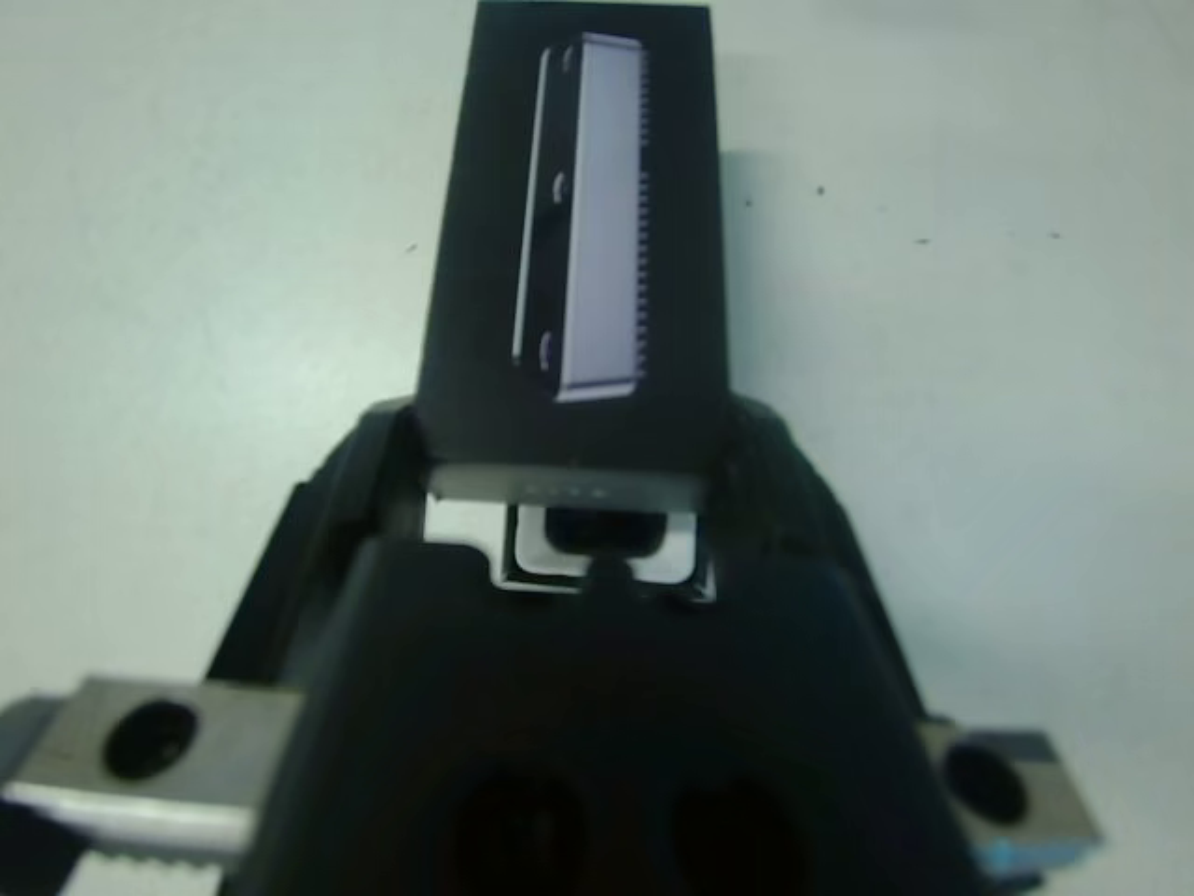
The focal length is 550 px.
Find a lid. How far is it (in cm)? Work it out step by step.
Position in the image: (577, 224)
Endpoints: (440, 251), (721, 260)
Span in pixels = √((721 - 440)² + (260 - 251)²) = 281 px
Physical span ≈ 5.2 cm
Depth = focal length × physical span / span in pixels = 550 × 5.2 / 281 = 10.2 cm
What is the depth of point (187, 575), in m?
0.16
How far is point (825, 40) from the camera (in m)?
0.17
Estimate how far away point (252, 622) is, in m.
0.06
